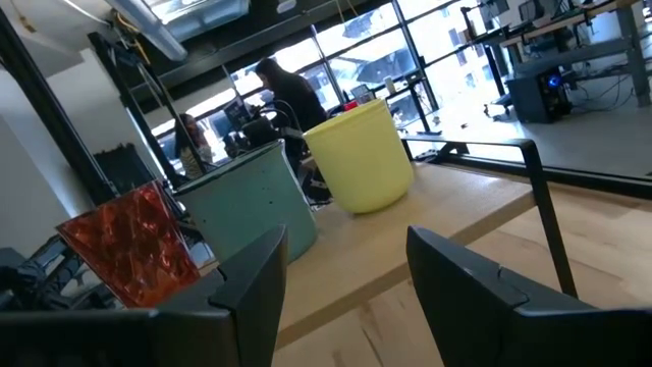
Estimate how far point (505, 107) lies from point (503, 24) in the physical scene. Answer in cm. 85.9 centimetres or so.
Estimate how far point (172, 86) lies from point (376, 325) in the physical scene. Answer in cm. 481.6 centimetres or so.
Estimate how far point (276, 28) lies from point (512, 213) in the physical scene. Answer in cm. 470.5 centimetres or so.
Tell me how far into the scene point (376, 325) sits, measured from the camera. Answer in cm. It's 40.1 centimetres away.
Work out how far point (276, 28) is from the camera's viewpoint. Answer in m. Estimated at 4.367 metres.
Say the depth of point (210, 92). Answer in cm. Maybe 449.8 centimetres.
